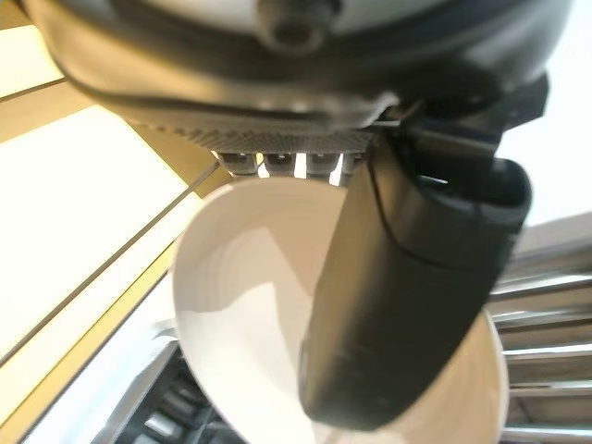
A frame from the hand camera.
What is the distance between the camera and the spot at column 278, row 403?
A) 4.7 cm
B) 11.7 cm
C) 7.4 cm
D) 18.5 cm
D
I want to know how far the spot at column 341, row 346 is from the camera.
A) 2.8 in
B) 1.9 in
A
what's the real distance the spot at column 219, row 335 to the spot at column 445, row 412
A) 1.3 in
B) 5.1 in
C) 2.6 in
B
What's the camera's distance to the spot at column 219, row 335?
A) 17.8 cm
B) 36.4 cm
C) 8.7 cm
A
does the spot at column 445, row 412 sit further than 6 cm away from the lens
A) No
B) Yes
B
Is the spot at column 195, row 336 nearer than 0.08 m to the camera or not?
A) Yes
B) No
B
